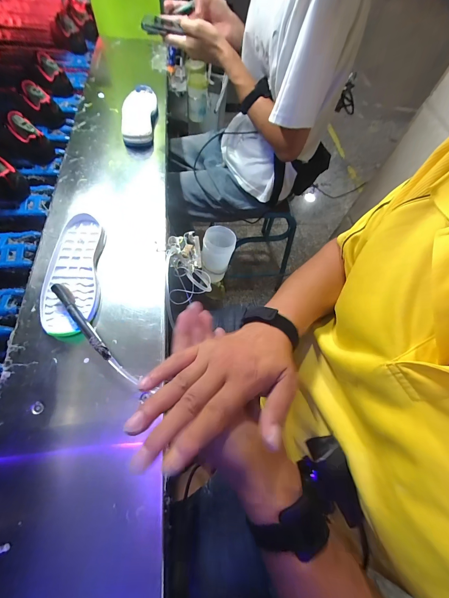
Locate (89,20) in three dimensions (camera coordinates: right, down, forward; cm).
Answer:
(-44.8, -92.6, 82.5)

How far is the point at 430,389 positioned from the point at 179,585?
0.450 metres

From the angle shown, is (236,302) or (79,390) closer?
(79,390)

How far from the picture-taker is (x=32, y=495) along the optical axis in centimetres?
44.0

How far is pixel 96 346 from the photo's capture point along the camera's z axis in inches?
15.04

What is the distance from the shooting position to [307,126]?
0.528 m

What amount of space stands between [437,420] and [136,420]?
0.691ft

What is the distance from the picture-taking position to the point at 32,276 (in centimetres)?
45.7

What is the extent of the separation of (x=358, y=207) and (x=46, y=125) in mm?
855

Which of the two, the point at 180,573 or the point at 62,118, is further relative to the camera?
the point at 62,118

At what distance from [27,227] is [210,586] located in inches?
28.29

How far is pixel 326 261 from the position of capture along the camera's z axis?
0.391 meters

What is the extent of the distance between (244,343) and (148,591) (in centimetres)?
40.0

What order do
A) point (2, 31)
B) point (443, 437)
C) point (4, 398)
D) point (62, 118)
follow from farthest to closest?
point (2, 31) > point (62, 118) > point (4, 398) > point (443, 437)

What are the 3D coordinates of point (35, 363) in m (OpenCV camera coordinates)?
(-0.289, 0.098, 0.398)

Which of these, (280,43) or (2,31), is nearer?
(280,43)

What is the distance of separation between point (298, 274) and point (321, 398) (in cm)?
16.3

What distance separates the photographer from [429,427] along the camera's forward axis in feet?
0.608

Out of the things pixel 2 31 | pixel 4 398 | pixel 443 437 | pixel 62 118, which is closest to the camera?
pixel 443 437

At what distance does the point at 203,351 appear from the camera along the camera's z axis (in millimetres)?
257

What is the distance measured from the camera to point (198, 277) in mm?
556

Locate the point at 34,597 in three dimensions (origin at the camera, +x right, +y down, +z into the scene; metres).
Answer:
(-0.247, 0.386, 0.348)

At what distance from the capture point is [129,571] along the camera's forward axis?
39.5 cm
